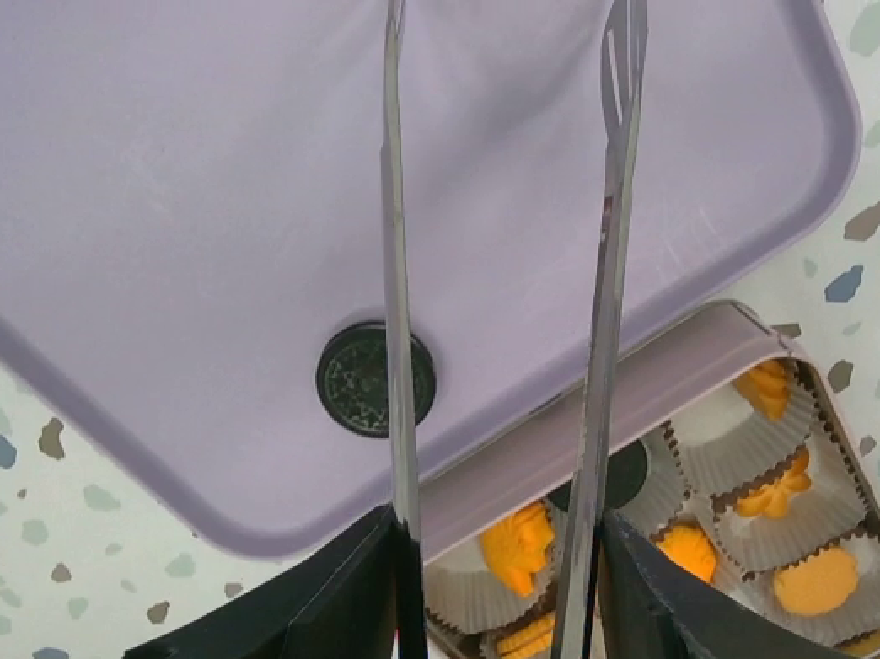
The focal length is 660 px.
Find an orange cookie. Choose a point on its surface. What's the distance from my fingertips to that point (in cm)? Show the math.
Where the fingertips would meet: pixel (498, 518), depth ~ 14.8 cm
Orange cookie: pixel (811, 589), depth ~ 31.4 cm
Forward = object depth - fingertip depth = 31.4 - 14.8 = 16.6 cm
Right of the fingertips ~ 14.1 cm
Down from the fingertips ~ 6.2 cm
Straight-line distance = sqrt(forward**2 + right**2 + down**2) = sqrt(16.6**2 + 14.1**2 + 6.2**2) = 22.6 cm
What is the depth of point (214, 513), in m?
0.285
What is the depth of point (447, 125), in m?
0.229
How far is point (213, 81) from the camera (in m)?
0.216
